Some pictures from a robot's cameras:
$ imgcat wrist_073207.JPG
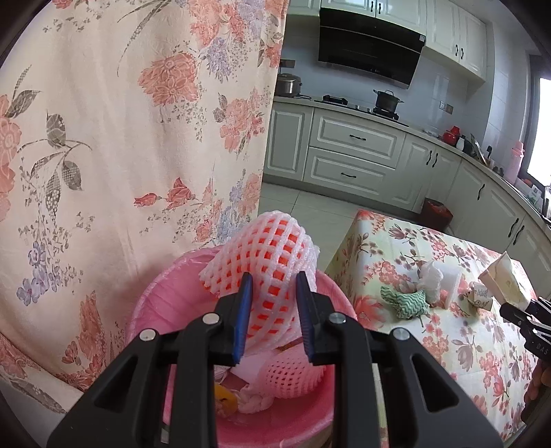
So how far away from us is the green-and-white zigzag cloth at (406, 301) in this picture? 10.2 inches
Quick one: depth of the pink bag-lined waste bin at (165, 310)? 8.7 inches
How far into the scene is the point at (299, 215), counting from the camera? 61.0 inches
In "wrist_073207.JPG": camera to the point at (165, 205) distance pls 10.1 inches
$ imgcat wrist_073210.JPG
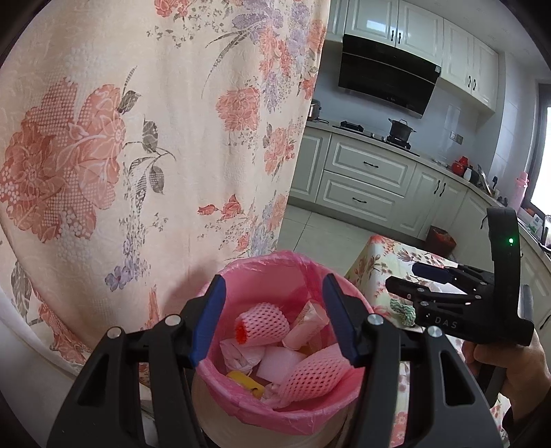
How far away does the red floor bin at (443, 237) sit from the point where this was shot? 53.0 inches
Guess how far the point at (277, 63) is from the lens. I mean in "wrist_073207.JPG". 16.5 inches
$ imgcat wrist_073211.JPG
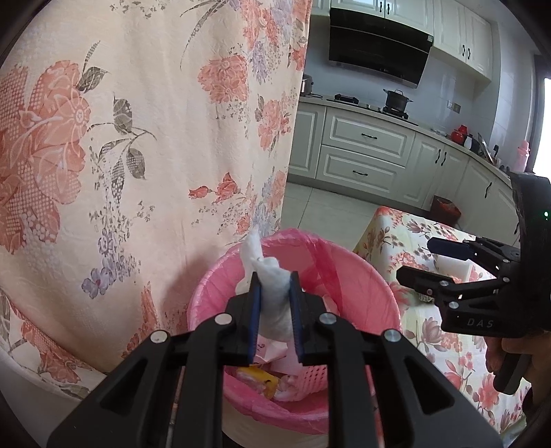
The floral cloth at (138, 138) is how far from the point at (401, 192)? 74.4 inches
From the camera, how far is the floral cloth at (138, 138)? 5.5 inches
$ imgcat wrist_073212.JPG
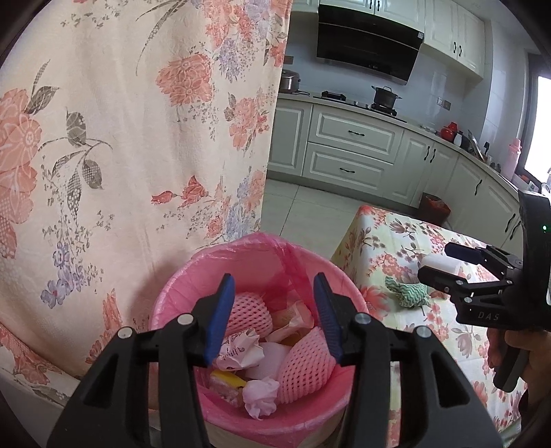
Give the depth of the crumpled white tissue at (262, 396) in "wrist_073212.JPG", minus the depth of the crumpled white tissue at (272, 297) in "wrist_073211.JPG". 3.8 inches
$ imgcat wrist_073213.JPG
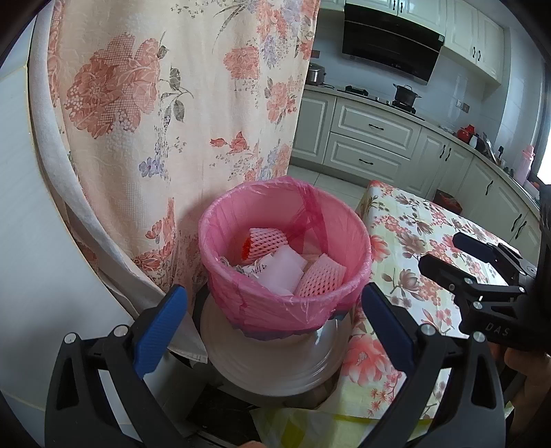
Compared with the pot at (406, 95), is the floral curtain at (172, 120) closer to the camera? Yes
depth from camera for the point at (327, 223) 14.6 inches
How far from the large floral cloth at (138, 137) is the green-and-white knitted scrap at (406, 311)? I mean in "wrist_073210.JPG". 17.8 inches
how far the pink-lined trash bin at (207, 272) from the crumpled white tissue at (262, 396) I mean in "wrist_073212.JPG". 7.3 inches
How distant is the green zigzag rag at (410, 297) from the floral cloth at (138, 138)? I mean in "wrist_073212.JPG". 16.5 inches
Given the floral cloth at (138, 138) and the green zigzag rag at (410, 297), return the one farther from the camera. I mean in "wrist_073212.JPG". The green zigzag rag
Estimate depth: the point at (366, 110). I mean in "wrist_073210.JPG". 67.9 inches
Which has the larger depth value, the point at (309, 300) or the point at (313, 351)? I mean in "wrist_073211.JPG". The point at (309, 300)
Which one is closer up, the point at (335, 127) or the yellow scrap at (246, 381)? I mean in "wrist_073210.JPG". The yellow scrap at (246, 381)
